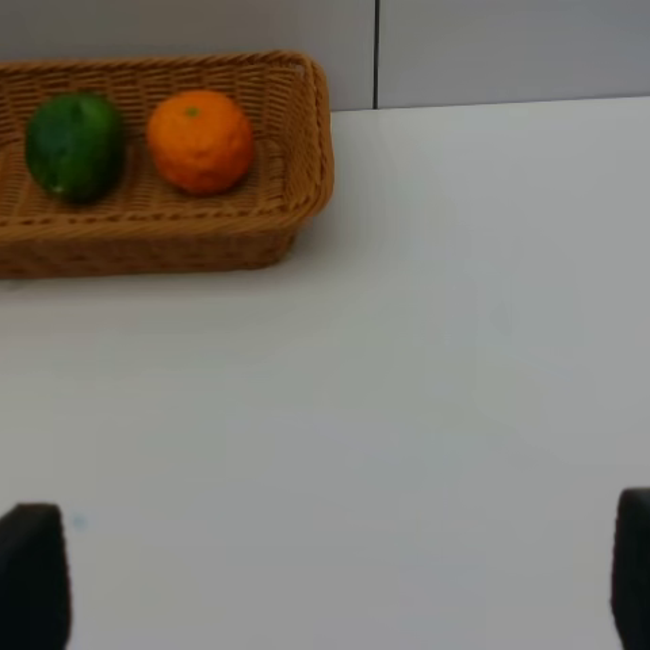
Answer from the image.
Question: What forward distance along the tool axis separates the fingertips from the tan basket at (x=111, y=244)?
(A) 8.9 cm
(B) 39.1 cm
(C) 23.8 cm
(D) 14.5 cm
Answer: (B)

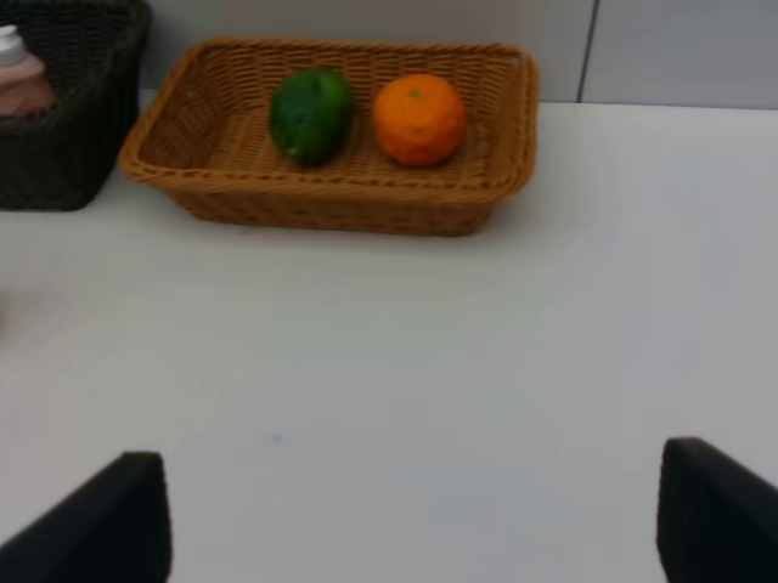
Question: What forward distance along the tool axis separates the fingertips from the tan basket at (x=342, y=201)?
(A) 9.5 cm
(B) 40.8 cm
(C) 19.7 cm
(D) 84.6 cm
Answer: (B)

